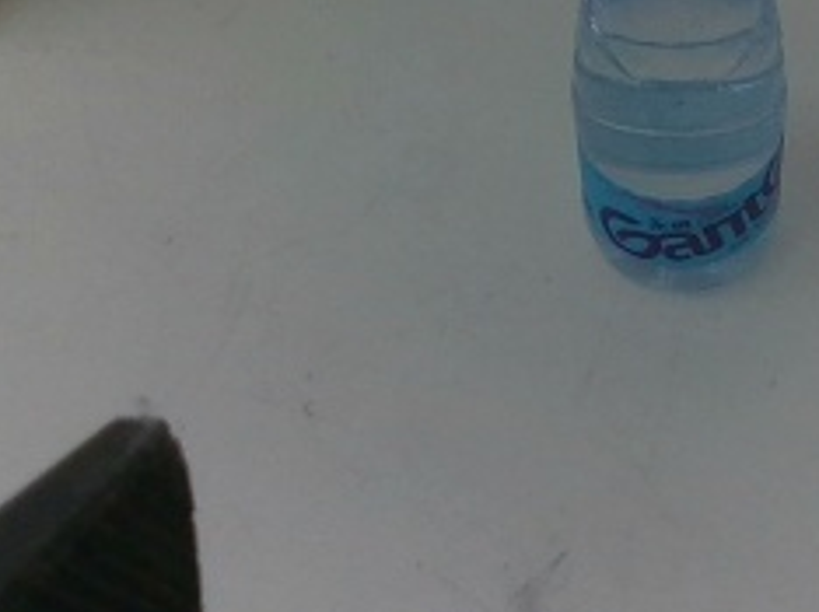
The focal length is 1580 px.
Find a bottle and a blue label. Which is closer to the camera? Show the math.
Bottle: pixel (677, 43), depth ≈ 43.2 cm
Blue label: pixel (677, 236), depth ≈ 48.8 cm
Compare the depths: 43.2 < 48.8
Closer to the camera: bottle
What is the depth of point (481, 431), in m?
0.491
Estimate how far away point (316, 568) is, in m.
0.465
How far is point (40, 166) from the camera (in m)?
0.559
